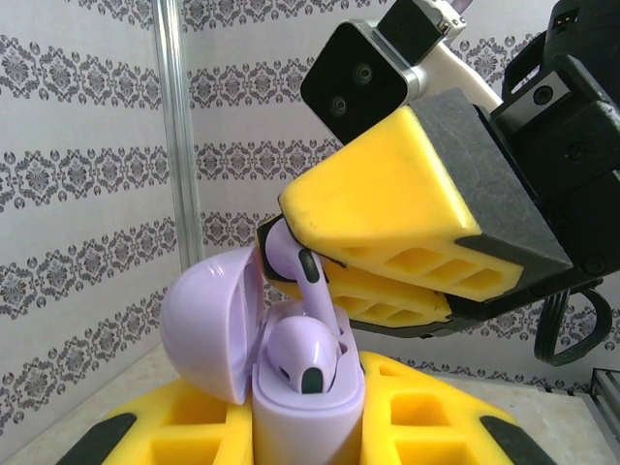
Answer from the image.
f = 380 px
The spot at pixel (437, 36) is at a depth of 14.9 centimetres.
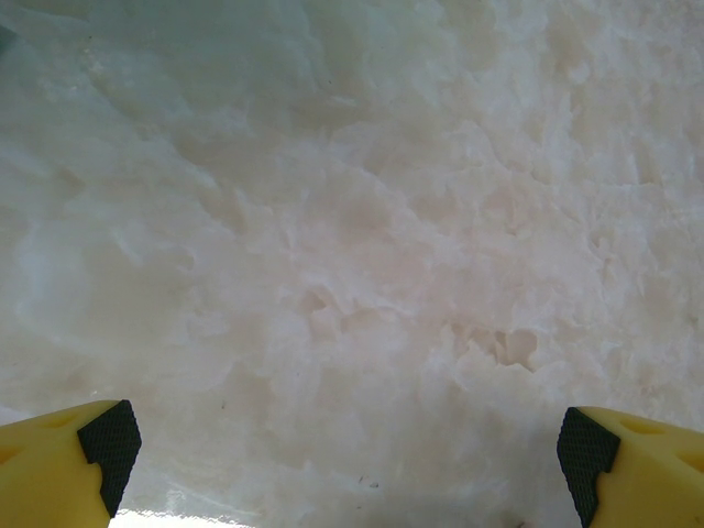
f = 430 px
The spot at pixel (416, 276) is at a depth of 25.3 centimetres.
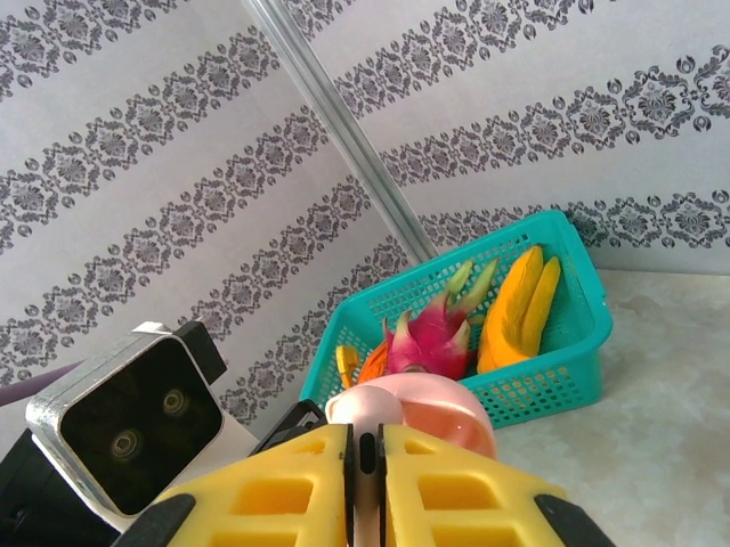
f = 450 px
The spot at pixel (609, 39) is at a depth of 39.9 centimetres.
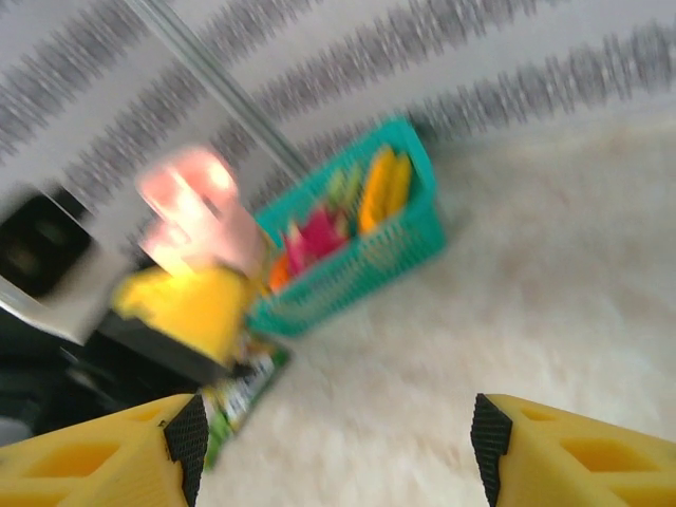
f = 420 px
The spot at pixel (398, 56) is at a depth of 57.4 centimetres.
